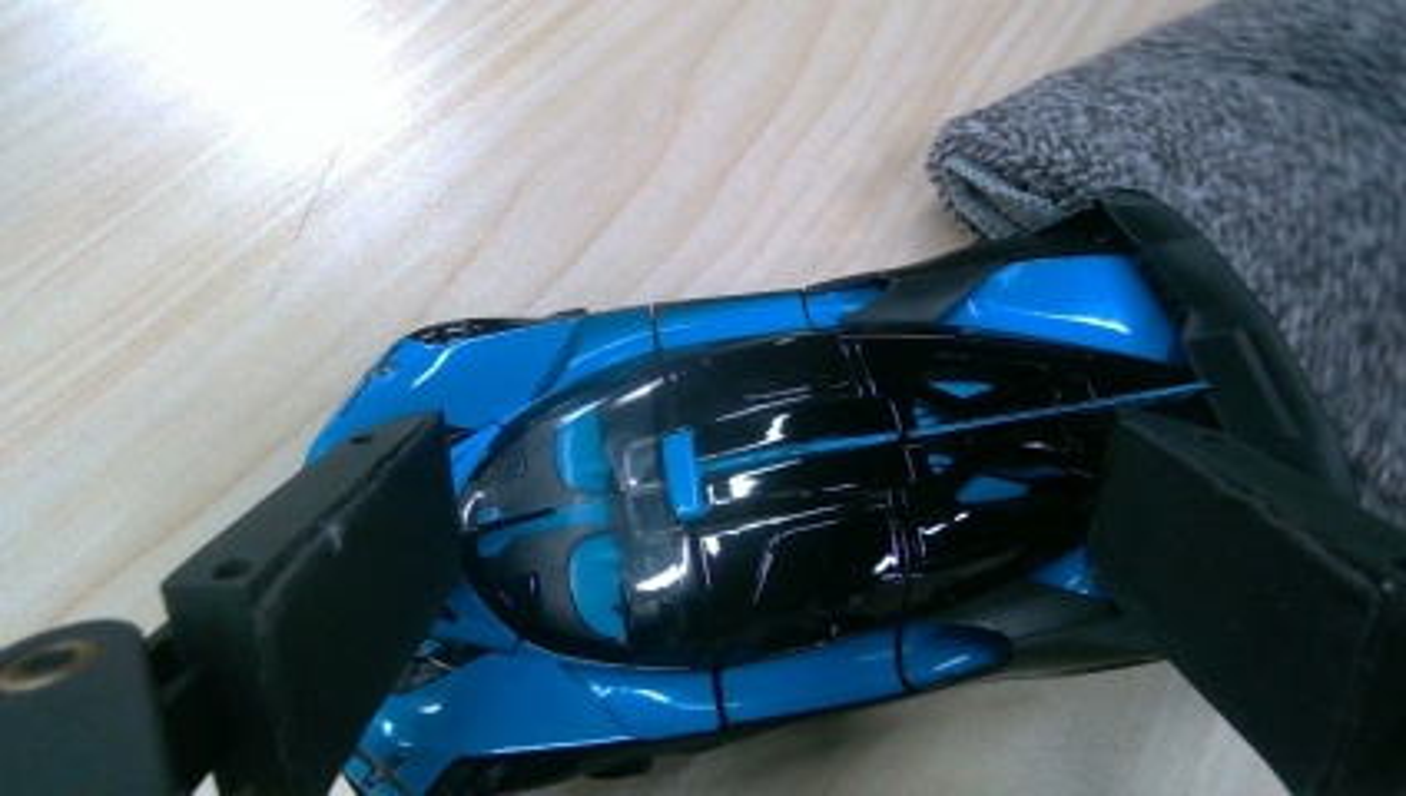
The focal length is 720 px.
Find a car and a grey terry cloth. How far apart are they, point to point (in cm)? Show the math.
Car: pixel (777, 472), depth ≈ 9.2 cm
Grey terry cloth: pixel (1238, 114), depth ≈ 12.9 cm
Offset in the image plane ≈ 10.7 cm
Depth offset = 12.9 − 9.2 = 3.7 cm
Straight-line distance = √(offset in the image plane² + depth offset²) = √(10.7² + 3.7²) = 11.3 cm
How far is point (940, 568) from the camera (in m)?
0.093
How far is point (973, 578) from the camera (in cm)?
9.4
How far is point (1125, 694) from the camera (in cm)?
11.4
